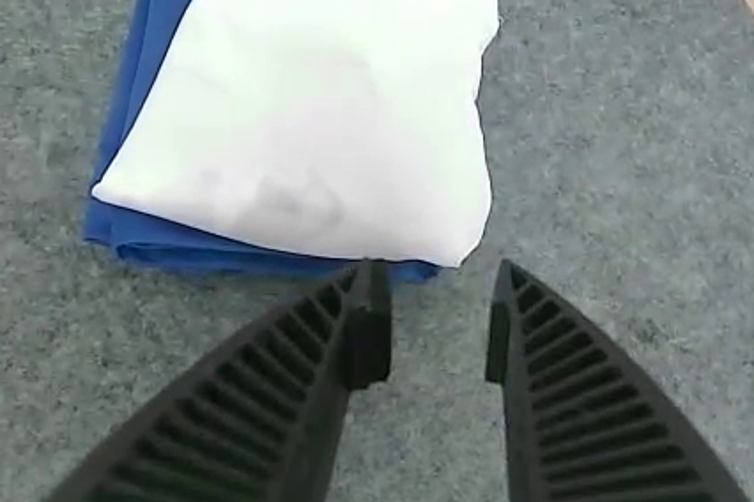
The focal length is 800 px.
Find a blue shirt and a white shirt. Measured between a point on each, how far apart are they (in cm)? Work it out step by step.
Blue shirt: at (160, 9), depth ≈ 31.0 cm
White shirt: at (319, 108), depth ≈ 29.5 cm
Gap in the image plane ≈ 7.4 cm
Depth gap = 31.0 − 29.5 = 1.5 cm
Straight-line distance = √(gap in the image plane² + depth gap²) = √(7.4² + 1.5²) = 7.6 cm
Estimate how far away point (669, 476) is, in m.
0.09
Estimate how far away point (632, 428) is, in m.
0.09
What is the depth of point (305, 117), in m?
0.29
